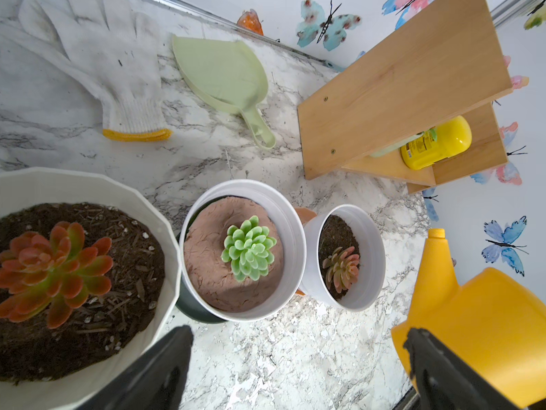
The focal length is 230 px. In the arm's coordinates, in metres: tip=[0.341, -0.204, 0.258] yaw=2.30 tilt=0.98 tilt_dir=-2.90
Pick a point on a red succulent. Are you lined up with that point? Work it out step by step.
Red succulent: pixel (47, 270)
Spot straight below the gripper: (187, 314)
Error right in the picture ≈ -0.107 m
Error up in the picture ≈ 0.032 m
Picture right, in the arm's axes = (cos(yaw), sin(yaw)) = (cos(2.30), sin(2.30)) = (-0.666, 0.746)
Picture up, in the arm's axes = (-sin(yaw), cos(yaw)) = (-0.746, -0.666)
Move = error right × picture right + error up × picture up = -0.107 × (-0.666, 0.746) + 0.032 × (-0.746, -0.666) = (0.047, -0.101) m
Target = tip + move = (0.341, -0.204) + (0.047, -0.101) = (0.388, -0.305) m
Distance to move = √(0.047² + (-0.101)²) = 0.111 m
Lined up (within 0.02 m)? 0.111 ≥ 0.02, so no
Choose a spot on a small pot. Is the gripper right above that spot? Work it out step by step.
Small pot: pixel (370, 248)
Spot straight below the gripper: (187, 314)
Error right in the picture ≈ 0.232 m
Error up in the picture ≈ 0.085 m
Picture right, in the arm's axes = (cos(yaw), sin(yaw)) = (cos(2.30), sin(2.30)) = (-0.666, 0.746)
Picture up, in the arm's axes = (-sin(yaw), cos(yaw)) = (-0.746, -0.666)
Move = error right × picture right + error up × picture up = 0.232 × (-0.666, 0.746) + 0.085 × (-0.746, -0.666) = (-0.218, 0.116) m
Target = tip + move = (0.341, -0.204) + (-0.218, 0.116) = (0.123, -0.088) m
Distance to move = √((-0.218)² + 0.116²) = 0.247 m
Lined up (within 0.02 m)? 0.247 ≥ 0.02, so no
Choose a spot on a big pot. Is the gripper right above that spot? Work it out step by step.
Big pot: pixel (74, 178)
Spot straight below the gripper: (187, 314)
Error right in the picture ≈ -0.106 m
Error up in the picture ≈ 0.088 m
Picture right, in the arm's axes = (cos(yaw), sin(yaw)) = (cos(2.30), sin(2.30)) = (-0.666, 0.746)
Picture up, in the arm's axes = (-sin(yaw), cos(yaw)) = (-0.746, -0.666)
Move = error right × picture right + error up × picture up = -0.106 × (-0.666, 0.746) + 0.088 × (-0.746, -0.666) = (0.005, -0.138) m
Target = tip + move = (0.341, -0.204) + (0.005, -0.138) = (0.346, -0.342) m
Distance to move = √(0.005² + (-0.138)²) = 0.138 m
Lined up (within 0.02 m)? 0.138 ≥ 0.02, so no
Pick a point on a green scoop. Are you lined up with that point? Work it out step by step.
Green scoop: pixel (223, 74)
Spot straight below the gripper: (187, 314)
Error right in the picture ≈ 0.000 m
Error up in the picture ≈ 0.346 m
Picture right, in the arm's axes = (cos(yaw), sin(yaw)) = (cos(2.30), sin(2.30)) = (-0.666, 0.746)
Picture up, in the arm's axes = (-sin(yaw), cos(yaw)) = (-0.746, -0.666)
Move = error right × picture right + error up × picture up = 0.000 × (-0.666, 0.746) + 0.346 × (-0.746, -0.666) = (-0.258, -0.230) m
Target = tip + move = (0.341, -0.204) + (-0.258, -0.230) = (0.083, -0.434) m
Distance to move = √((-0.258)² + (-0.230)²) = 0.346 m
Lined up (within 0.02 m)? 0.346 ≥ 0.02, so no
